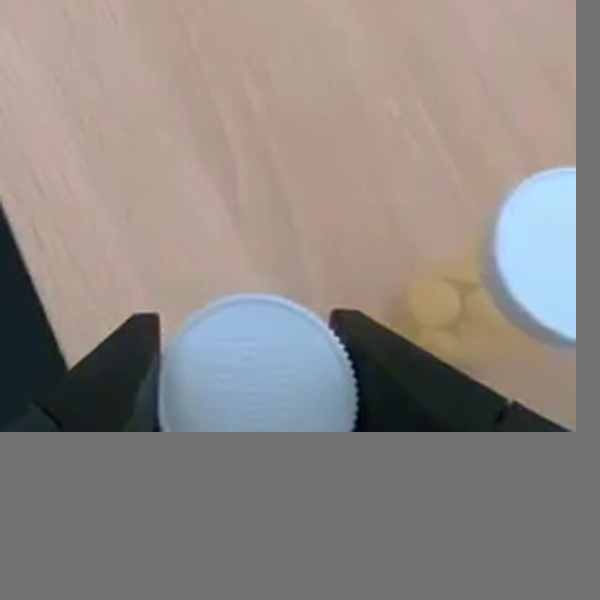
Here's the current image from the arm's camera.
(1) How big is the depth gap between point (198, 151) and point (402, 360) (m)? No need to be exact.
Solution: 0.08 m
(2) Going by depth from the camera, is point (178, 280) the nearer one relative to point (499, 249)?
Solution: No
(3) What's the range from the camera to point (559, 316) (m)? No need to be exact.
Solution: 0.11 m
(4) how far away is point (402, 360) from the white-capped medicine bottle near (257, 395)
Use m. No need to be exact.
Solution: 0.02 m
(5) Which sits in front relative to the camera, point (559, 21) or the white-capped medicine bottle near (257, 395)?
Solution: The white-capped medicine bottle near (257, 395)
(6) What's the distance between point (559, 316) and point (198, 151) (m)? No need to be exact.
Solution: 0.09 m
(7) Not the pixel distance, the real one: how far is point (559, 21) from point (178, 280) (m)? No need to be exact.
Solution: 0.12 m
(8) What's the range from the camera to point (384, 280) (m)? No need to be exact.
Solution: 0.17 m
